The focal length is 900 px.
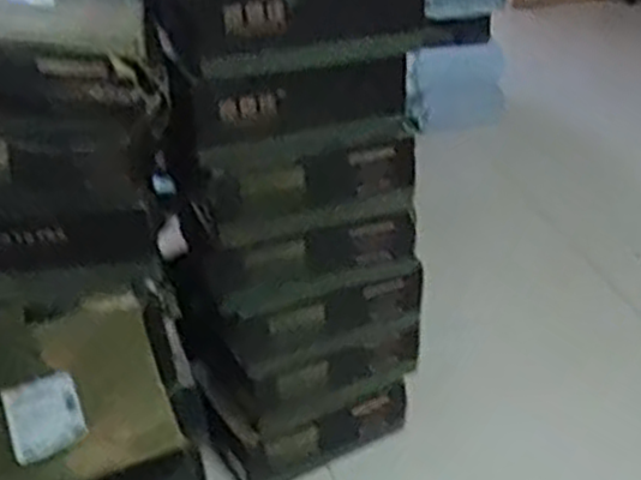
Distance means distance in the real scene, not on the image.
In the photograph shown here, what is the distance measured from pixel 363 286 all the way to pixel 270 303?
154mm

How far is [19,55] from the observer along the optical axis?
109.2 cm

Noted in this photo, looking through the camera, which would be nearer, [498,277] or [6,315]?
[6,315]

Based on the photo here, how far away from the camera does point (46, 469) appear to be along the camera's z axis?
0.983 meters

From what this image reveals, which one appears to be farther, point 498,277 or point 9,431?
point 498,277

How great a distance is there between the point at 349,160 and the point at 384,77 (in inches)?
5.43

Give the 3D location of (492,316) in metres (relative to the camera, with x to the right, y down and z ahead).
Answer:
(0.397, 0.176, 2.048)

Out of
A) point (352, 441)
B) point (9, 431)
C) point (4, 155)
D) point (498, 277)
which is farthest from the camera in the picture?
point (498, 277)

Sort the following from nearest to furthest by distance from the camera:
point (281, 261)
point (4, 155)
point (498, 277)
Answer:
1. point (4, 155)
2. point (281, 261)
3. point (498, 277)

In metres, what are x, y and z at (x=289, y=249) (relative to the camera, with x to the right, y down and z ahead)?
(-0.043, 0.015, 1.388)

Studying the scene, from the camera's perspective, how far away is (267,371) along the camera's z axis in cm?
149.5

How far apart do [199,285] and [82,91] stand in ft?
1.240

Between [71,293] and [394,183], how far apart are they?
491 millimetres

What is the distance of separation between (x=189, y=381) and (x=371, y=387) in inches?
12.50

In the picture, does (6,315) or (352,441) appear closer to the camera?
(6,315)

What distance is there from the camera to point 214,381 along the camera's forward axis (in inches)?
60.93

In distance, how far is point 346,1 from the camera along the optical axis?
119.3cm

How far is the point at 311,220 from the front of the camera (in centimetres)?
138.1

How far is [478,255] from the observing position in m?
2.021

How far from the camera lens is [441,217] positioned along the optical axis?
6.769 feet

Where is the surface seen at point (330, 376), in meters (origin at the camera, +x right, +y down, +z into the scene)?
(0.019, 0.235, 1.558)

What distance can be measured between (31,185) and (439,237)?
1.039m

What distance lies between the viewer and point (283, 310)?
4.727 ft
